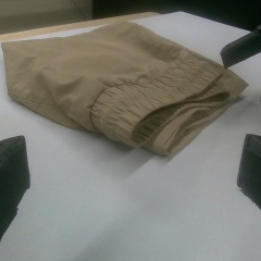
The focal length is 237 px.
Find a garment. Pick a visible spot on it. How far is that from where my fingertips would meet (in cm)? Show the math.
Where the fingertips would meet: at (130, 146), depth ≈ 11.4 cm
Garment: at (113, 82), depth ≈ 22.2 cm
Ahead = object depth - fingertip depth = 22.2 - 11.4 = 10.8 cm
Right of the fingertips ≈ -0.6 cm
Down from the fingertips ≈ -5.3 cm
Total distance = √(ahead² + right² + down²) = √(10.8² + (-0.6)² + (-5.3)²) = 12.0 cm
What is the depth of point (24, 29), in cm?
150.8
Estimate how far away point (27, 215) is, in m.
0.16
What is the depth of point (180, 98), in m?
0.23
